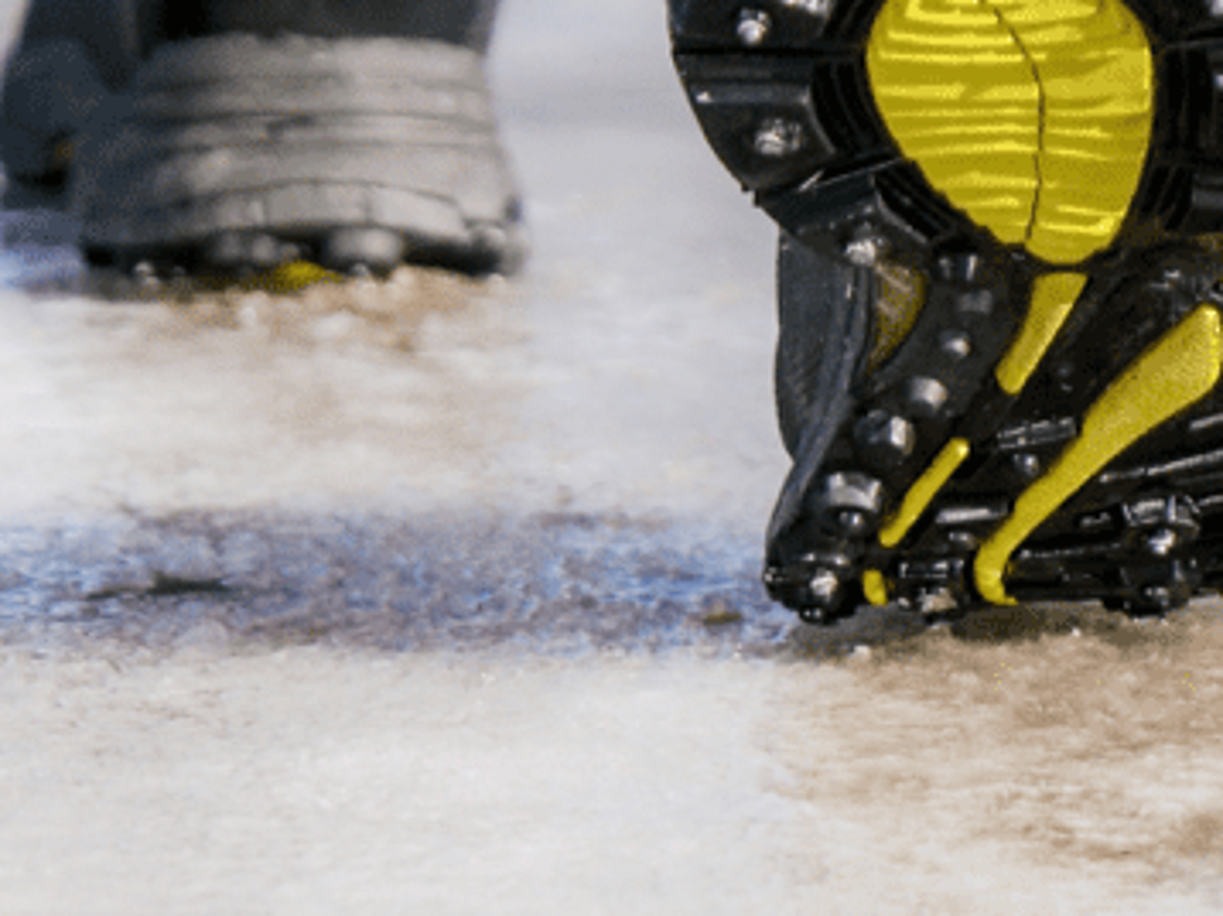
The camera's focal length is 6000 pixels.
**Question:** Is pixel 227,46 less than 50 centimetres out from the lens?
[A] No
[B] Yes
**Answer:** A

**Question:** Is the rubber lug sole near 298,162 less than 200 centimetres out from the lens?
[A] Yes
[B] No
**Answer:** A

**Question:** Is pixel 958,316 less than 40 centimetres out from the lens?
[A] Yes
[B] No
**Answer:** B

**Question:** Is pixel 889,886 less than 60 centimetres out from the lens?
[A] No
[B] Yes
**Answer:** A

**Question:** Is pixel 818,193 less than 40 centimetres out from the lens?
[A] No
[B] Yes
**Answer:** A

**Question:** Report the point-to-point distance between the rubber lug sole near 298,162 and pixel 889,886.
[A] 50.3 centimetres
[B] 35.8 centimetres
[C] 25.5 centimetres
**Answer:** B

**Question:** Estimate the true distance between pixel 958,316 and pixel 818,193.
[A] 3.1 centimetres
[B] 5.4 centimetres
**Answer:** A

